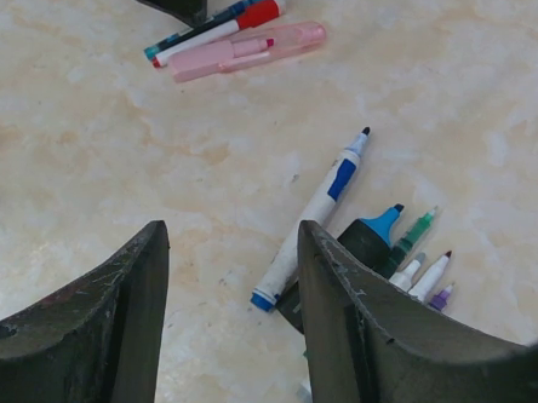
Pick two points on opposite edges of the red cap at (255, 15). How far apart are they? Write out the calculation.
Actual size ~ 3.8 cm
Endpoints: (238, 24), (282, 2)
Apparent size = sqrt((282 - 238)**2 + (24 - 2)**2) = 49 px
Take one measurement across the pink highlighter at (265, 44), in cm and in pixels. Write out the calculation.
Actual size ~ 11.7 cm
Endpoints: (171, 69), (324, 29)
Apparent size = sqrt((324 - 171)**2 + (69 - 29)**2) = 158 px
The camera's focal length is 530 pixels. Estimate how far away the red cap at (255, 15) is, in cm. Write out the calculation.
Distance = focal length * actual size / apparent size = 530 * 3.8 / 49 = 41.1 cm
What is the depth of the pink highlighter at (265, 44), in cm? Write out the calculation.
Distance = focal length * actual size / apparent size = 530 * 11.7 / 158 = 39.2 cm
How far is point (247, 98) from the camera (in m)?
0.382
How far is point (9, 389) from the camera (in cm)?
4.6
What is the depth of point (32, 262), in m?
0.346
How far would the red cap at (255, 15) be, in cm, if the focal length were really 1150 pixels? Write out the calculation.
Distance = focal length * actual size / apparent size = 1150 * 3.8 / 49 = 89.2 cm
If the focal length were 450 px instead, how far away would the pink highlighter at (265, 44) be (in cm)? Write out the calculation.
Distance = focal length * actual size / apparent size = 450 * 11.7 / 158 = 33.3 cm
